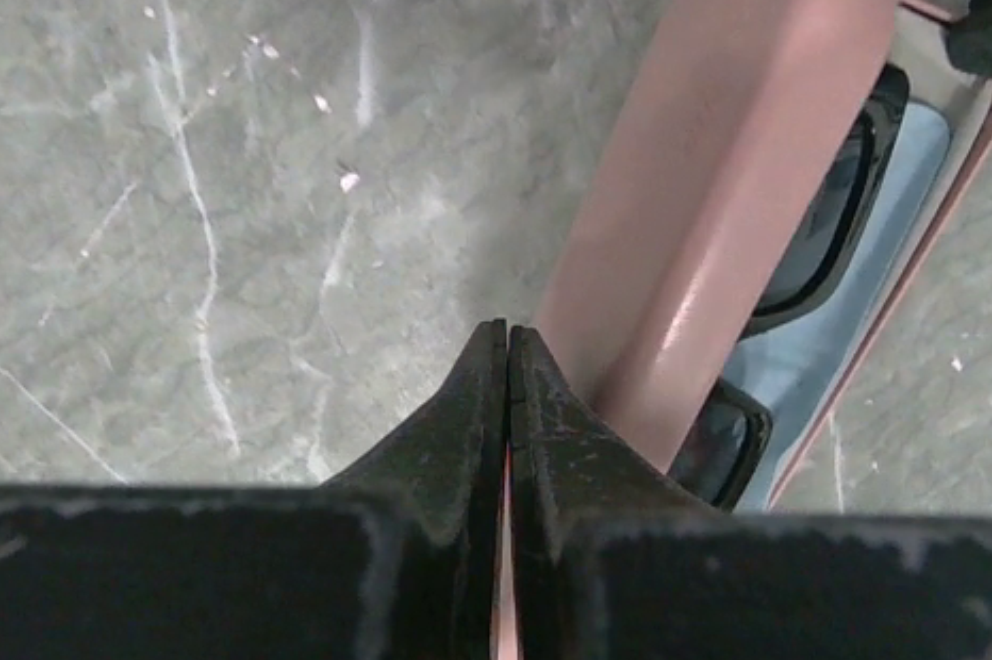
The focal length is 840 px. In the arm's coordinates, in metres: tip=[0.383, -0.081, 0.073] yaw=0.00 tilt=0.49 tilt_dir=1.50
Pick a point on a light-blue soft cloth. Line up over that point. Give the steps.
Light-blue soft cloth: at (790, 367)
Spot straight below the gripper: (517, 219)
Gap right in the image ≈ 0.068 m
Gap up in the image ≈ -0.036 m
Image right, in the arm's axes = (cos(yaw), sin(yaw)) = (cos(0.00), sin(0.00)) = (1.000, 0.000)
Image up, in the arm's axes = (-sin(yaw), cos(yaw)) = (0.000, 1.000)
Move = gap right × image right + gap up × image up = 0.068 × (1.000, 0.000) + (-0.036) × (0.000, 1.000) = (0.068, -0.036) m
Target = tip + move = (0.383, -0.081) + (0.068, -0.036) = (0.451, -0.117) m
Distance to move = √(0.068² + (-0.036)²) = 0.077 m
Lined up already (within 0.02 m)? 0.077 ≥ 0.02, so no
